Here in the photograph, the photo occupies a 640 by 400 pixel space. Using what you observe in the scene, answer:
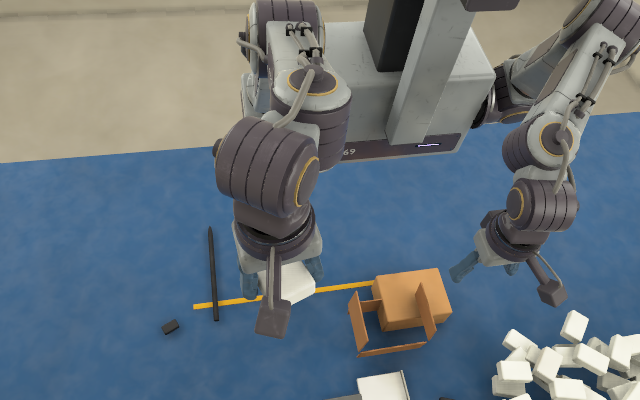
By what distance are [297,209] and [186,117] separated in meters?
2.167

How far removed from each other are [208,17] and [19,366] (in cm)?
229.7

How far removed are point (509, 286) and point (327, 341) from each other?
47.3 cm

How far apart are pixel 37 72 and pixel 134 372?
2059 mm

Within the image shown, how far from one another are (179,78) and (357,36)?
1.931 meters

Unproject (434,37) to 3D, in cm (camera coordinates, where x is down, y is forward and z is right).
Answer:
(-21.4, 64.6, 15.1)

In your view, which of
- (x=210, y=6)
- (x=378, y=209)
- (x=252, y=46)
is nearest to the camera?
(x=252, y=46)

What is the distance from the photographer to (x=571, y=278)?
1.229 metres

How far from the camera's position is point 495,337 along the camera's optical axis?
1128mm

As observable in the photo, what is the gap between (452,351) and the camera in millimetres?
1101

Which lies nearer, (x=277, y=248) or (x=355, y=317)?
(x=277, y=248)

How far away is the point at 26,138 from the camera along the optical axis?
7.398 feet

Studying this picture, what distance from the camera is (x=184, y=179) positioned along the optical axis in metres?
1.283

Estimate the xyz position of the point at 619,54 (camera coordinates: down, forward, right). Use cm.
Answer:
(-17.9, 60.2, 36.8)

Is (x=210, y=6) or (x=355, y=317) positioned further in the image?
(x=210, y=6)

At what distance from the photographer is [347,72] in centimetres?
77.3

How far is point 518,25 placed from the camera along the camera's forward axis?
3056mm

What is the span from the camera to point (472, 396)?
1051 mm

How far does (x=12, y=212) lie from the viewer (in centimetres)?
118.7

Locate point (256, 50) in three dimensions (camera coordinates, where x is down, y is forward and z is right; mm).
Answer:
(-158, 519, -67)

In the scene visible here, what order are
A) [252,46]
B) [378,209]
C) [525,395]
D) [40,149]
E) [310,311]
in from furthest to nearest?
[40,149]
[378,209]
[310,311]
[525,395]
[252,46]

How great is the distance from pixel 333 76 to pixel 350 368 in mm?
815

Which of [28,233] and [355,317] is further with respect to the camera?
[28,233]
